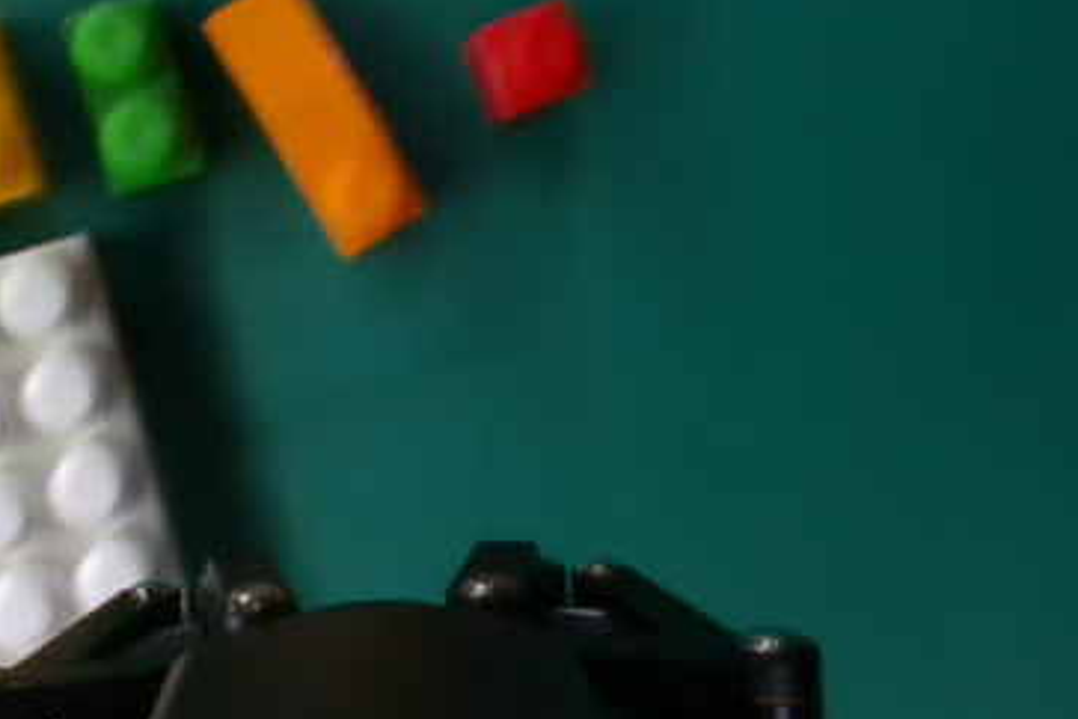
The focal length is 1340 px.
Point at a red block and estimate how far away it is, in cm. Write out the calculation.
Pixel: (524, 57)
Edge pixels: (476, 82), (581, 40)
Apparent span = sqrt((581 - 476)^2 + (82 - 40)^2) = 113 px
True span: about 4.0 cm
Depth = focal length * true span / apparent span = 1340 * 4.0 / 113 = 47.4 cm
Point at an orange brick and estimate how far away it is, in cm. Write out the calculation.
Pixel: (271, 43)
Edge pixels: (270, 143), (361, 87)
Apparent span = sqrt((361 - 270)^2 + (143 - 87)^2) = 107 px
True span: about 3.6 cm
Depth = focal length * true span / apparent span = 1340 * 3.6 / 107 = 45.1 cm
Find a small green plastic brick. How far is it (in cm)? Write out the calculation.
Pixel: (120, 57)
Edge pixels: (105, 1), (160, 183)
Apparent span = sqrt((160 - 105)^2 + (183 - 1)^2) = 190 px
True span: about 6.3 cm
Depth = focal length * true span / apparent span = 1340 * 6.3 / 190 = 44.4 cm
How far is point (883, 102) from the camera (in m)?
0.503
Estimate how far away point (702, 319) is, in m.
0.499
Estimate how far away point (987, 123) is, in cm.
50.7
